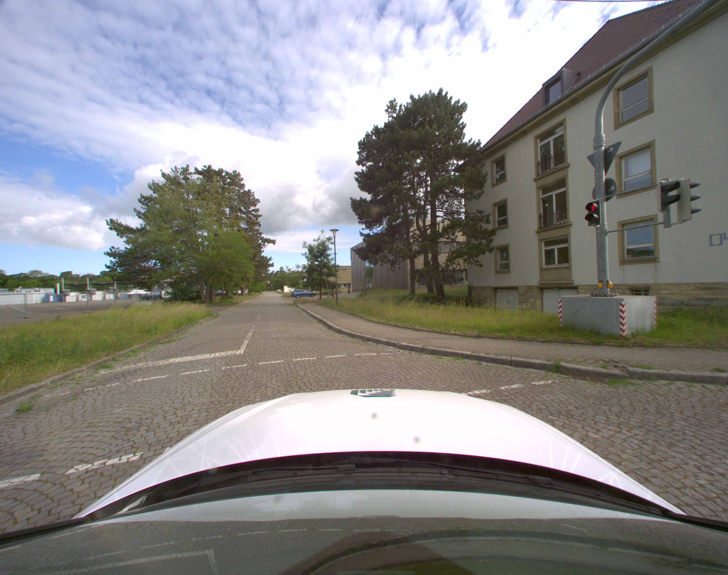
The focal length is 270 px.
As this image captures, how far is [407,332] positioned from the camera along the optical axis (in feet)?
28.5

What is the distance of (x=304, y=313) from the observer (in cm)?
1823

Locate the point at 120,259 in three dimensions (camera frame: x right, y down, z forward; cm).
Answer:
(-2823, -301, 3092)

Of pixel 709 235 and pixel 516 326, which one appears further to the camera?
pixel 709 235

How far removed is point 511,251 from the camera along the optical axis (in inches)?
812

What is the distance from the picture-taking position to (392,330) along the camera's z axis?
9070mm

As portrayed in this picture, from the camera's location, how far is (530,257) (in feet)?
63.1

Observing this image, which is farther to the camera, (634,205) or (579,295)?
(634,205)

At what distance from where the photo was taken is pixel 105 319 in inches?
442

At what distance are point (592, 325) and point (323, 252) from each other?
26.0m

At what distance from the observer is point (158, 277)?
1118 inches

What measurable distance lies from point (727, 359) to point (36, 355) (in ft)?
42.0

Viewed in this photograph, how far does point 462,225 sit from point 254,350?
1501 cm

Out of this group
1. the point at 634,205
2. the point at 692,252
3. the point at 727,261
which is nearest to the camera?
the point at 727,261

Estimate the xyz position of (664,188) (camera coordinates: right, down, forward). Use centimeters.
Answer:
(621, -203, 573)

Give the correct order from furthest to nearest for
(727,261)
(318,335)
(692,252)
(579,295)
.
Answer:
(692,252)
(727,261)
(318,335)
(579,295)

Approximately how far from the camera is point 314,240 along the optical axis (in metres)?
31.0

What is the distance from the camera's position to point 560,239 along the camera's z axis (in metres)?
19.3

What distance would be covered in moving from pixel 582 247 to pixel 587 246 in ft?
0.89

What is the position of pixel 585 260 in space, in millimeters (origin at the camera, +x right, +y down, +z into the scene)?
(12558, -1471, 15816)

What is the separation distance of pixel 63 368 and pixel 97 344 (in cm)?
218

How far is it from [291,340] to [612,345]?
8.04 metres

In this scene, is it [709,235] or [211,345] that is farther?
[709,235]
